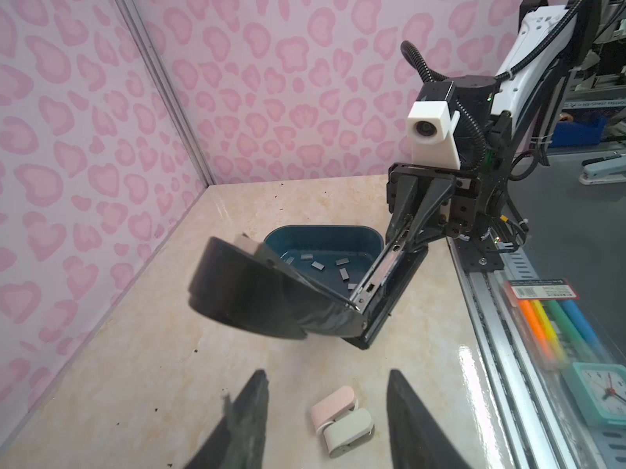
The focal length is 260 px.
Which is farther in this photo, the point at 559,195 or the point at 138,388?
the point at 559,195

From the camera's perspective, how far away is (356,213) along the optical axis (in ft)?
2.185

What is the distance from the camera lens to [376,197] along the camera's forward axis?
2.301ft

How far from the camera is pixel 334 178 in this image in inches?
31.85

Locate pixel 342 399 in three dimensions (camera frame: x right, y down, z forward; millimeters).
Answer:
(39, 200, 339)

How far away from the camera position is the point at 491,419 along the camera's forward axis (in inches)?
12.79

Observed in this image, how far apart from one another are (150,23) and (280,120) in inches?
15.03

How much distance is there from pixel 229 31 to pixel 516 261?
2.689 feet

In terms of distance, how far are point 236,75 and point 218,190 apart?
0.328 metres

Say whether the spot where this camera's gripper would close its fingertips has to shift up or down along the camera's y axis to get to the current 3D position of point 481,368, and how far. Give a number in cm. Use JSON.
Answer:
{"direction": "down", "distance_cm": 13.0}

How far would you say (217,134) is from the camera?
854 mm

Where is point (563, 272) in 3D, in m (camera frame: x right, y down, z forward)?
(0.444, 0.064, 0.443)

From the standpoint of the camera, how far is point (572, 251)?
18.45 inches

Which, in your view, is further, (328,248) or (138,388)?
(328,248)

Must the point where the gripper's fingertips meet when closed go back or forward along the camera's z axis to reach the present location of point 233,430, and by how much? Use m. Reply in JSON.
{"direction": "back", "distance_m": 0.027}

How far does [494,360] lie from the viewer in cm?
37.6

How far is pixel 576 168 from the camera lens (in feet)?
2.076

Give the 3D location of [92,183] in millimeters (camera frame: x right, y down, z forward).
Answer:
(-471, -104, 587)

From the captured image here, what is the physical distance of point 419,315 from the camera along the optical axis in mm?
442

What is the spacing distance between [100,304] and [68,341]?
0.081m

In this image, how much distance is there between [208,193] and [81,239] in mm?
368

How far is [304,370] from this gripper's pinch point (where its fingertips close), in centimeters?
35.0

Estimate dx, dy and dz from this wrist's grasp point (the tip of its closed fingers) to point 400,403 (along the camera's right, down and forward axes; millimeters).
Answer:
(22, -5, -19)

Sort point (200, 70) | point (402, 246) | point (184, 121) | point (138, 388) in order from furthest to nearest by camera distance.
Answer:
1. point (184, 121)
2. point (200, 70)
3. point (138, 388)
4. point (402, 246)

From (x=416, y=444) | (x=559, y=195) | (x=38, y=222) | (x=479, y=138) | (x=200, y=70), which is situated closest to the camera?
(x=416, y=444)

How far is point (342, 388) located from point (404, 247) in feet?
0.680

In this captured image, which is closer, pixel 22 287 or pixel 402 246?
pixel 402 246
